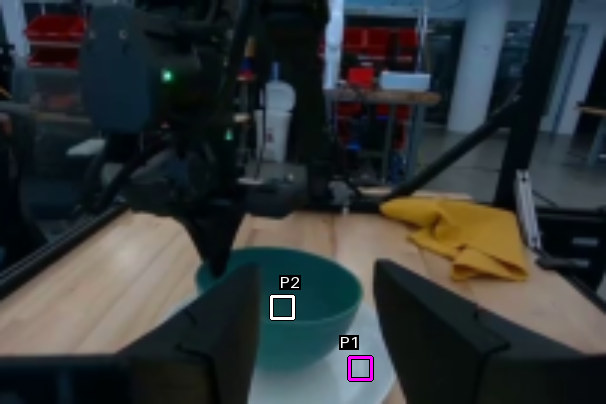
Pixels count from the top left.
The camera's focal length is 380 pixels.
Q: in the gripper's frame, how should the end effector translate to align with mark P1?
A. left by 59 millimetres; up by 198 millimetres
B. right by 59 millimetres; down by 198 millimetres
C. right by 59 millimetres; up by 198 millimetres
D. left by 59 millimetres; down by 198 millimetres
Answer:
B.
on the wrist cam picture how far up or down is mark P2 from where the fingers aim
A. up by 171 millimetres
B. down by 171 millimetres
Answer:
B.
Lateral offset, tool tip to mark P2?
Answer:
Left by 15 millimetres
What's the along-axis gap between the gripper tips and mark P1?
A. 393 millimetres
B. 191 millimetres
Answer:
B.
